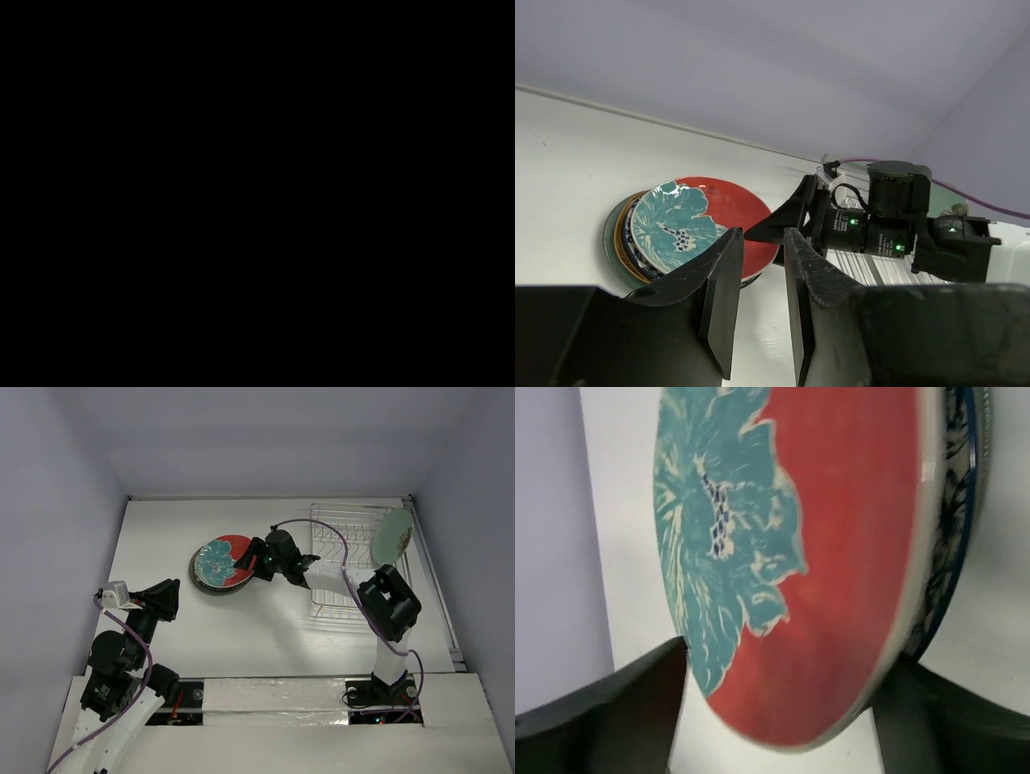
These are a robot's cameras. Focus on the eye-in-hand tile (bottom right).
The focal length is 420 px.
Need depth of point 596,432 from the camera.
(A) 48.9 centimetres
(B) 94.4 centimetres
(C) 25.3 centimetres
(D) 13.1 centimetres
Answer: A
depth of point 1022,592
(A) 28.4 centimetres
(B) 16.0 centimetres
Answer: B
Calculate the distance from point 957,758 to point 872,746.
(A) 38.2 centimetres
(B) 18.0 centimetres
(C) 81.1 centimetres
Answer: B
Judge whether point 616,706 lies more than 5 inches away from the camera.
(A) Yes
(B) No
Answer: B
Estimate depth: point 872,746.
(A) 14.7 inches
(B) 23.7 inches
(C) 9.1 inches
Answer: C
